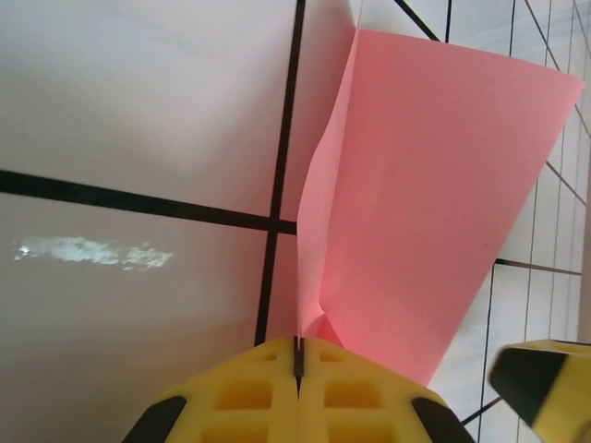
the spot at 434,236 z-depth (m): 0.126
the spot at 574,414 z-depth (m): 0.126
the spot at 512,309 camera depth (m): 0.283
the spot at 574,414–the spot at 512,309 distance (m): 0.174
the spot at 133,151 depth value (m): 0.078
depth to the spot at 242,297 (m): 0.100
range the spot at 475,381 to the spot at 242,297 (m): 0.199
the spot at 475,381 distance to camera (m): 0.229
